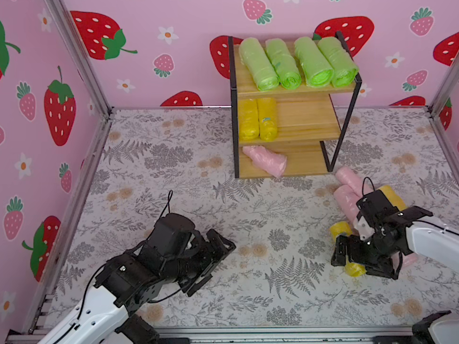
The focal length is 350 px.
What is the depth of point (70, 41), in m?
1.013
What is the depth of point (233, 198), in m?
1.009
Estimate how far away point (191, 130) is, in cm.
117.6
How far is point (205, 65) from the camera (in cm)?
112.9
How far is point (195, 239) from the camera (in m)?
0.698
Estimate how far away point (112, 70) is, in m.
1.119
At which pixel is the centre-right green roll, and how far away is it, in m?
(342, 69), 0.772 m
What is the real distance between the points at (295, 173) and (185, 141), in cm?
37.2
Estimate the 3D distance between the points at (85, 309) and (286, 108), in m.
0.683
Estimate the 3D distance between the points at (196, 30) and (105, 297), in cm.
77.9
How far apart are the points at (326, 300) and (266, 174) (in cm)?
37.3
